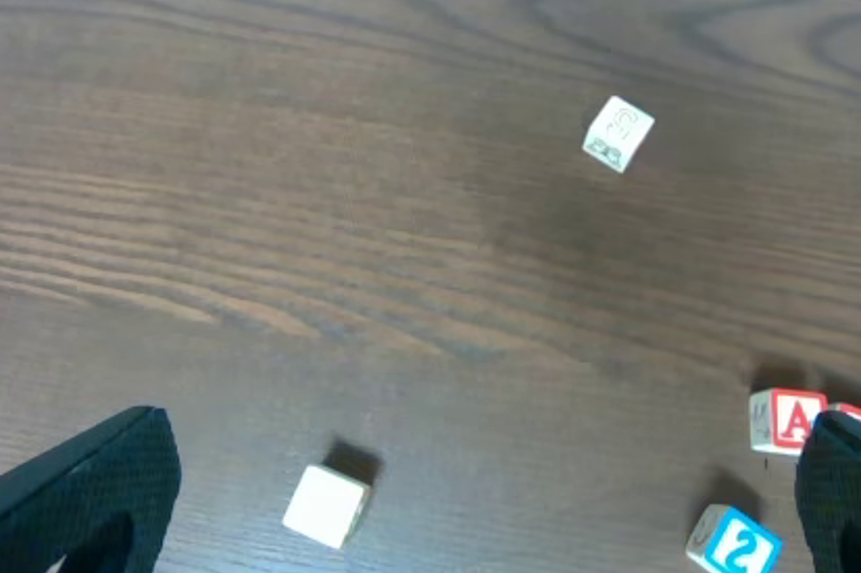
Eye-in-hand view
Q1. Which of the numbered block at column 784, row 409 or the pale block at column 624, row 123 leaves more empty space between itself and the bottom of the image?
A1. the pale block

Q2. Taking the top-left corner as the origin, which would have the minimum y pixel coordinate, the pale block at column 624, row 123 or the cube at column 326, row 505?
A2. the pale block

Q3. If someone pokes the left side of the numbered block at column 784, row 409 from the camera's perspective, does it slide farther or closer with respect to the cube at column 326, row 505?
A3. farther

